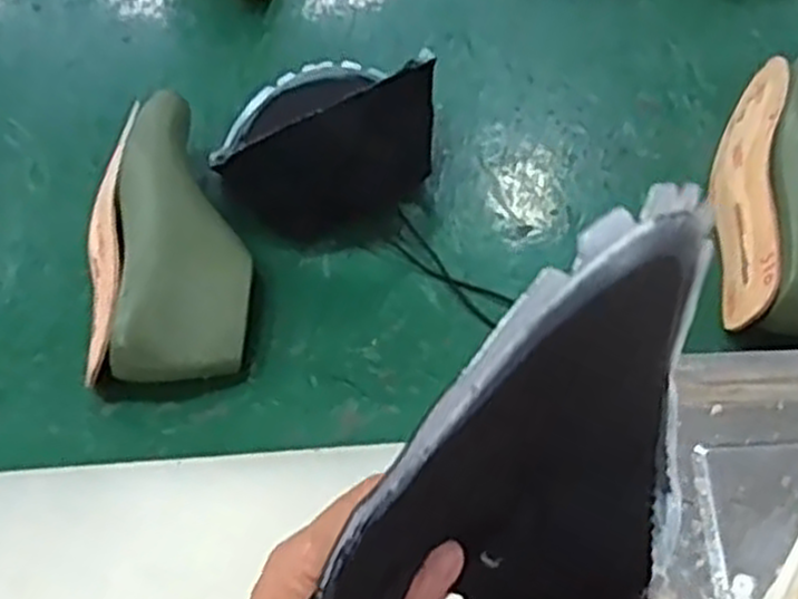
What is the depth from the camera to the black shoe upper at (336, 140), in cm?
67.5
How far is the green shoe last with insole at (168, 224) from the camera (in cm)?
62.0
